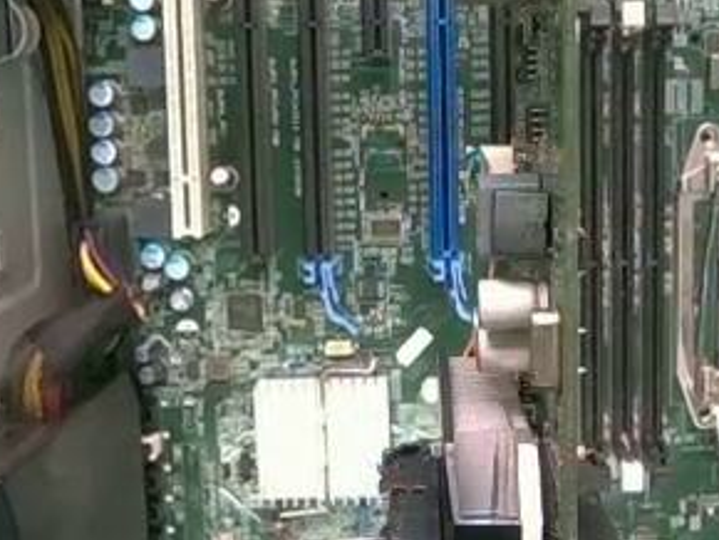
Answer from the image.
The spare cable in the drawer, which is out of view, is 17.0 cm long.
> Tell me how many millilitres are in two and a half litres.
2500 millilitres
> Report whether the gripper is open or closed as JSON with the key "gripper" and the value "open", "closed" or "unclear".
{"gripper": "unclear"}
> what depth is the motherboard seen at (266, 310) at
Roughly 32.7 cm
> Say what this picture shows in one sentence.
It shows a close view of a green circuit board inside a computer, with several long slots and many small components.
> distance from camera to point (162, 58)?
Roughly 31.1 cm
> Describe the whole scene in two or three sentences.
A green computer circuit board fills most of the view, with long black, white and blue slots running up and down and a pale finned heatsink near the bottom. Bundled cables and grey and dark surfaces are on the left. On the right, a narrow green board seen nearly edge-on stands beside a group of long dark slots.
> How far from the motherboard seen at (266, 310) is the point seen at (489, 461)?
Roughly 20.4 cm
> From where the camera is, is the point seen at (489, 461) the more distant one compared to point (301, 291)?
Nope
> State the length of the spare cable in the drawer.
17.0 cm
